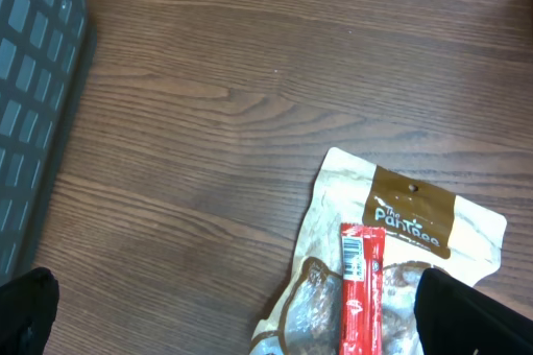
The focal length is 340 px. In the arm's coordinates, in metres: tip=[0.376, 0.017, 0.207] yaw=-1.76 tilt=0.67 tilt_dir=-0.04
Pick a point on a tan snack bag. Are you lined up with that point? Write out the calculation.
Tan snack bag: pixel (444, 231)
Where the gripper would land if it went straight down: (259, 255)
Gap right in the picture ~ 0.151 m
Gap up in the picture ~ 0.021 m
Picture right, in the arm's axes = (cos(yaw), sin(yaw)) = (cos(-1.76), sin(-1.76)) = (-0.188, -0.982)
Picture up, in the arm's axes = (-sin(yaw), cos(yaw)) = (0.982, -0.188)
Move = gap right * picture right + gap up * picture up = 0.151 * (-0.188, -0.982) + 0.021 * (0.982, -0.188) = (-0.008, -0.152) m
Target = tip + move = (0.376, 0.017) + (-0.008, -0.152) = (0.368, -0.135) m
Distance to move = sqrt((-0.008)**2 + (-0.152)**2) = 0.152 m
Lined up (within 0.02 m)? 0.152 >= 0.02, so no
